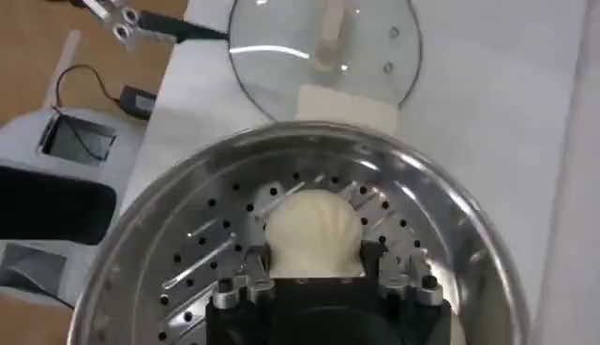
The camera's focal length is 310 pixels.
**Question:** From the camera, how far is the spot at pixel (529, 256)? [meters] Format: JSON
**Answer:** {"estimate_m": 0.432}

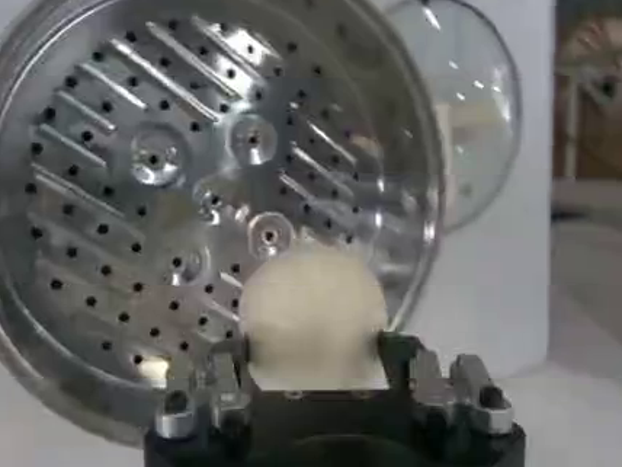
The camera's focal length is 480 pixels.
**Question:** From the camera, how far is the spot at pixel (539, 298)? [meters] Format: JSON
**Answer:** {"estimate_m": 0.733}

